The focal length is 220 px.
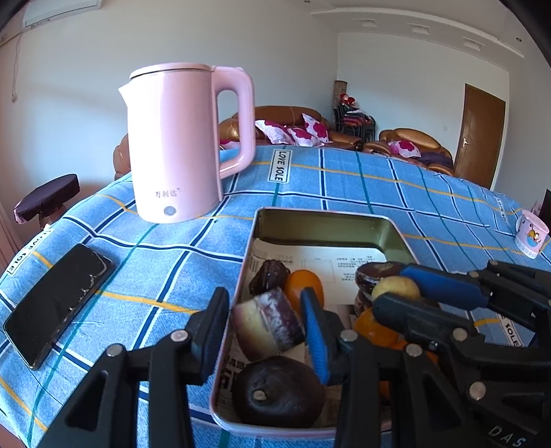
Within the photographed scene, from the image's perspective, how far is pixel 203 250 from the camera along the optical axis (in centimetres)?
23.3

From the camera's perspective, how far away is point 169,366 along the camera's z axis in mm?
56

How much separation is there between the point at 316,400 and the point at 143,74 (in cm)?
34.3

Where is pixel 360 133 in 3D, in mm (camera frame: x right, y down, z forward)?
(1522, -1608, 3521)

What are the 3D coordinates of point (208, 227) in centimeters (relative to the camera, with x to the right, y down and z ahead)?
(-8.5, 0.4, 27.6)

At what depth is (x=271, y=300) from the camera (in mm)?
97

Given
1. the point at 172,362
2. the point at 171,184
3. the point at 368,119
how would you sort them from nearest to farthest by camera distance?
the point at 172,362
the point at 171,184
the point at 368,119

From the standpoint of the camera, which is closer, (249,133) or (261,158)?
(249,133)

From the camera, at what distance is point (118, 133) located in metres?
1.550

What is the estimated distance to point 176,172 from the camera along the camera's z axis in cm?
26.2

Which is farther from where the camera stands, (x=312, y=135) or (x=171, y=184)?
(x=312, y=135)

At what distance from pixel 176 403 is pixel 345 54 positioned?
5177mm

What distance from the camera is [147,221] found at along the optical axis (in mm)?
280

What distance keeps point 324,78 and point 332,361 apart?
4550 mm

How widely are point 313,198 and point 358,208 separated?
0.073 m

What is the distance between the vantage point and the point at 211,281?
0.193m

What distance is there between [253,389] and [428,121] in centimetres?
453.0

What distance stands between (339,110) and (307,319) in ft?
14.026

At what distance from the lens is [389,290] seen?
9.9 centimetres

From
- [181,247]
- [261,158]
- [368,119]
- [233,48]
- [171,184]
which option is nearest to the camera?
[181,247]

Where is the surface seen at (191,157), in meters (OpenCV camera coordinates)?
(-0.108, -0.089, 0.267)

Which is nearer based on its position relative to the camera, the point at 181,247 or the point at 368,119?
the point at 181,247

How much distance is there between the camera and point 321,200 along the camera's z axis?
0.348 metres
